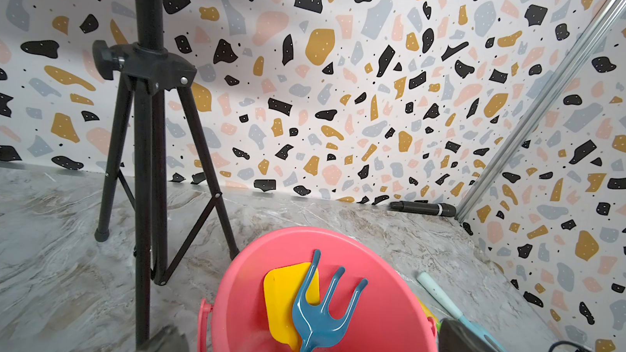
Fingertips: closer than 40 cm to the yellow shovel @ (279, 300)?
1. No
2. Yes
2. Yes
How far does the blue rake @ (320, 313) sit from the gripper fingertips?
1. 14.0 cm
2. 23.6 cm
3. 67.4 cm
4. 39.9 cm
2. 23.6 cm
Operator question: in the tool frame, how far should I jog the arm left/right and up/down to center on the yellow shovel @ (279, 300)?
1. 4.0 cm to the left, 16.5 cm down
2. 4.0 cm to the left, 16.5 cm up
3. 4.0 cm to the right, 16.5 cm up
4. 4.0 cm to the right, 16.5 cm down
1. 4.0 cm to the left, 16.5 cm down
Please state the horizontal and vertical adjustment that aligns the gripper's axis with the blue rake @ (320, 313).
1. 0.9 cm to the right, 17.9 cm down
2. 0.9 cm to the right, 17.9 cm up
1. 0.9 cm to the right, 17.9 cm down
